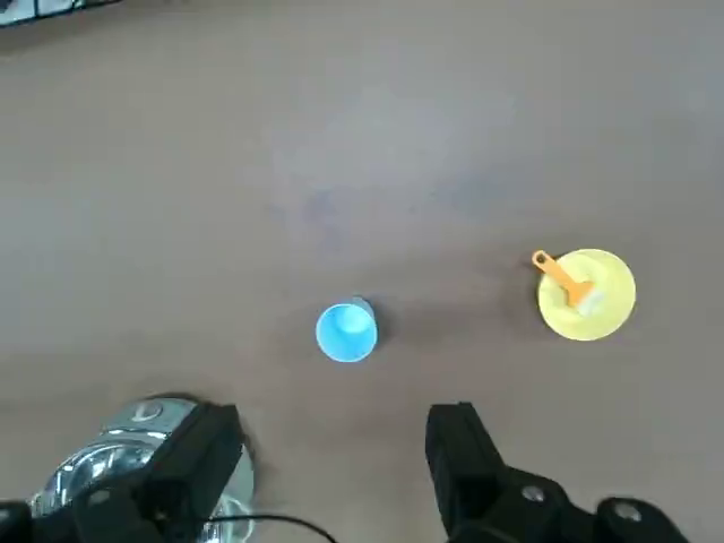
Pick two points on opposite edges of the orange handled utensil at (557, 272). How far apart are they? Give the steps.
Physical span ~ 11.2 cm
Edge pixels: (534, 252), (594, 306)
Span in pixels = sqrt((594 - 534)**2 + (306 - 252)**2) = 81 px
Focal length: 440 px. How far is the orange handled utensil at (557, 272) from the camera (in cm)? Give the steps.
Depth = focal length * physical span / span in pixels = 440 * 11.2 / 81 = 60.8 cm
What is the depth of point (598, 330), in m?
0.563
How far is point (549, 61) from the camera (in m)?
0.548
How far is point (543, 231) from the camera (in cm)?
58.4
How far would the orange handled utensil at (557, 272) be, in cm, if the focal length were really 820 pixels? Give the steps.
Depth = focal length * physical span / span in pixels = 820 * 11.2 / 81 = 113.4 cm
